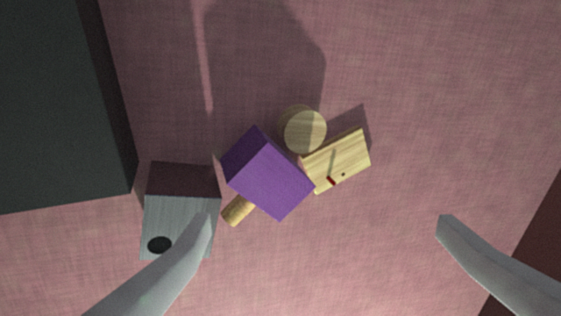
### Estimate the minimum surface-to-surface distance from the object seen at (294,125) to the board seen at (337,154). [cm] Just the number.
1.3

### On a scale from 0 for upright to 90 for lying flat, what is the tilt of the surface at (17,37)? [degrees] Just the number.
90

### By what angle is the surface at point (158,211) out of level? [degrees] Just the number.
0

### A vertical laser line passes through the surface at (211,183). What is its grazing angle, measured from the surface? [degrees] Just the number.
0

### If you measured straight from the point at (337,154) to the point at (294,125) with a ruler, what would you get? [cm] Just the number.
8.2

